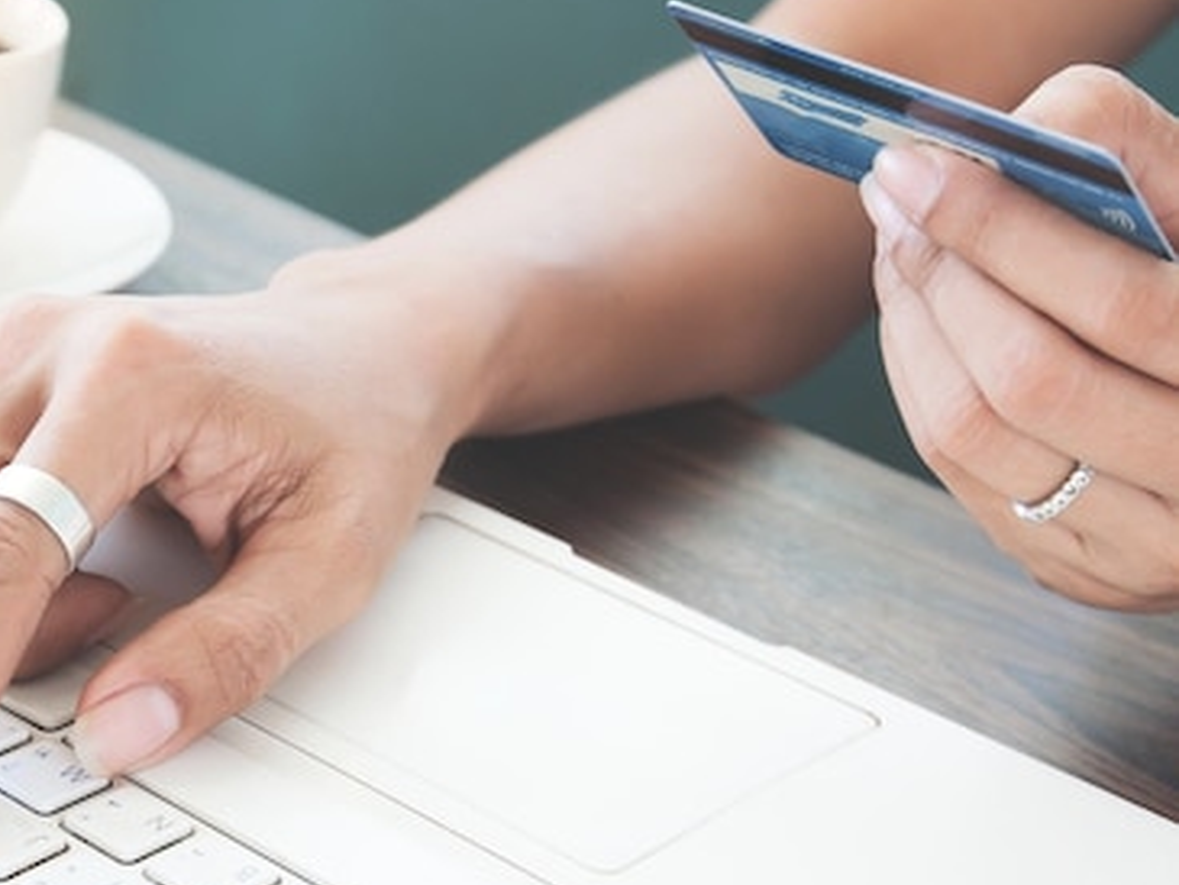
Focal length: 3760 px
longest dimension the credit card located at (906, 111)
around 3.6 inches
